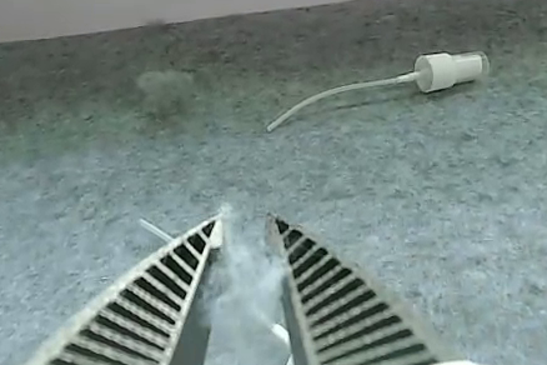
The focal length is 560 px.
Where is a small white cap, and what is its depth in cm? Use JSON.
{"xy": [443, 69], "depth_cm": 34.4}
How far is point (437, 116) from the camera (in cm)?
33.6
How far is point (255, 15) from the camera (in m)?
0.459
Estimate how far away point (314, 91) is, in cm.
36.8
